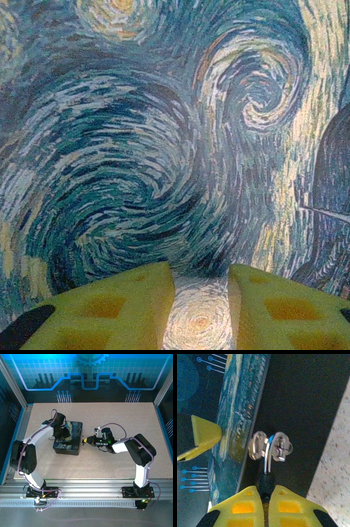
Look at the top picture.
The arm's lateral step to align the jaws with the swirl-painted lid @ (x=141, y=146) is 15 mm left.
